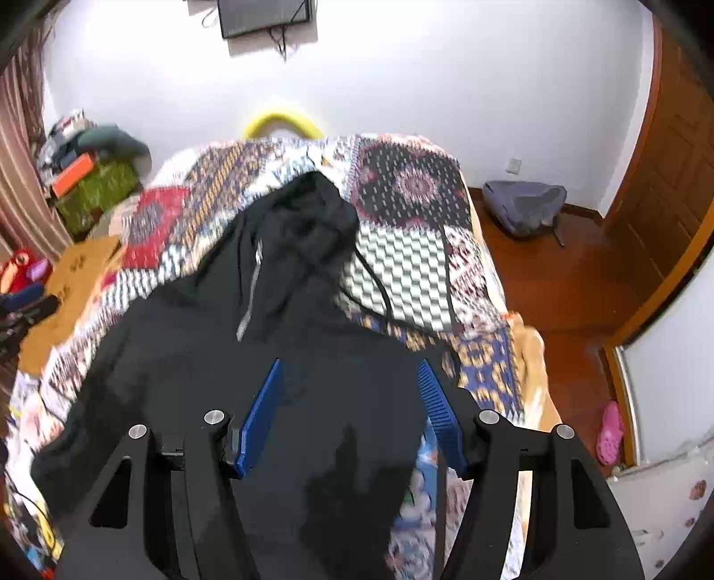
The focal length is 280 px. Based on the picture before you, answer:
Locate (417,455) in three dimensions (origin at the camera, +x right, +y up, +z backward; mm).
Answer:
(61, -141, -207)

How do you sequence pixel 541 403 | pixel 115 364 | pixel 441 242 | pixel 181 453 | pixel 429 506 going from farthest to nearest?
1. pixel 441 242
2. pixel 115 364
3. pixel 541 403
4. pixel 429 506
5. pixel 181 453

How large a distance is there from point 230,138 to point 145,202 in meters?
0.895

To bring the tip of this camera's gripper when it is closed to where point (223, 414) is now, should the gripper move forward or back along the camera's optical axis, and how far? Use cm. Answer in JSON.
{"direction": "back", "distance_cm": 5.5}

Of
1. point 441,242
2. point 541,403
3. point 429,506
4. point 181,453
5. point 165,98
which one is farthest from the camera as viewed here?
point 165,98

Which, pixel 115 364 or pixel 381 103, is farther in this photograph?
pixel 381 103

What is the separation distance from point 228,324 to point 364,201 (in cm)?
33.1

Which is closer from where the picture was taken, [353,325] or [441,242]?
[353,325]

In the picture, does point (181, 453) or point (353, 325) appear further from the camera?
point (353, 325)

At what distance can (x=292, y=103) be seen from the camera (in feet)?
3.310

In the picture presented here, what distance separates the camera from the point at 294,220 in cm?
38.8

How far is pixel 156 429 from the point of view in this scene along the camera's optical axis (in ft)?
0.752

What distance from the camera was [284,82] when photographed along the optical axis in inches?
36.21

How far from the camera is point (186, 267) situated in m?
0.386

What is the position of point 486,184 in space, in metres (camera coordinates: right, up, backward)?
(0.689, 0.555, -1.161)

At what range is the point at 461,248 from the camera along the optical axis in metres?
0.442

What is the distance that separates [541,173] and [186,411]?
1788mm

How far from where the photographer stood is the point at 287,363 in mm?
291

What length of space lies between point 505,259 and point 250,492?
1.249 meters

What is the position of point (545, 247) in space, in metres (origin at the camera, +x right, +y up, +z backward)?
(1.016, 0.246, -1.127)

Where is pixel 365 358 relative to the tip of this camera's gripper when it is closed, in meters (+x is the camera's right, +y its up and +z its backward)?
(0.019, -0.032, -0.166)

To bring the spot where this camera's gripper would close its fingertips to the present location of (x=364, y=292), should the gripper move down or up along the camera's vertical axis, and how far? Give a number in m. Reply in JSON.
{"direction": "up", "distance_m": 0.042}

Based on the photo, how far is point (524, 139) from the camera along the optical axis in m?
1.031

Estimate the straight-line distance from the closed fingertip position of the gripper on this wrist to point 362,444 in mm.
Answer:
144

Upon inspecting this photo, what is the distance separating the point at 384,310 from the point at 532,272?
1.054 meters

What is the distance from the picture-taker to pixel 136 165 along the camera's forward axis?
1.155 meters

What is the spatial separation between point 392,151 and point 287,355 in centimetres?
48.8
